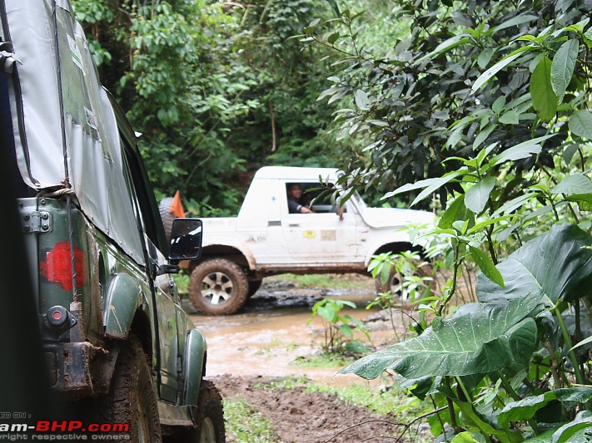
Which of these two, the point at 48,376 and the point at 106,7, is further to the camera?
the point at 106,7

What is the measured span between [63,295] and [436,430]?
5.97ft

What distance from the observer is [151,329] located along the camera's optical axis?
2.65m

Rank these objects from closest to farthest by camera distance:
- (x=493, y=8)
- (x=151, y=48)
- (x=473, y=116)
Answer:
(x=473, y=116), (x=493, y=8), (x=151, y=48)

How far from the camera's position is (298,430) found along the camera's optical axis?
501 centimetres

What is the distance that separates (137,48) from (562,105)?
11.5m

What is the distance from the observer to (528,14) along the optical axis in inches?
111

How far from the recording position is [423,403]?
432 centimetres

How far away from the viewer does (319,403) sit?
5.69 metres

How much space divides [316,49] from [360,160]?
45.3 ft

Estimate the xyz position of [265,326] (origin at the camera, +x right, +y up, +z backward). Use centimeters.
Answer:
(-47, -161, -1041)

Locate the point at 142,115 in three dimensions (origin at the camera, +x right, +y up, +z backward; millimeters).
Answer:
(-3301, 2297, -14623)

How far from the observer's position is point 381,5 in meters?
14.7

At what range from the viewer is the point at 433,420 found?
118 inches

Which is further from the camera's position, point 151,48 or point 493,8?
point 151,48

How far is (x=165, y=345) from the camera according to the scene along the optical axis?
3156mm

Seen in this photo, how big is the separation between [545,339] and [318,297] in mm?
10749

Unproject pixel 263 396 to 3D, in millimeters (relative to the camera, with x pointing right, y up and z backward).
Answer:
(-292, -1580, -6083)

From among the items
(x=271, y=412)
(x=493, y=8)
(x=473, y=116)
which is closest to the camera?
(x=473, y=116)

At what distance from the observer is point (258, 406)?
228 inches

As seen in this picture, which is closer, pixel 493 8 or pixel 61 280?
pixel 61 280

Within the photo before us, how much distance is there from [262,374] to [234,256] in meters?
4.28

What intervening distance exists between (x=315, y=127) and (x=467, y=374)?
1701cm
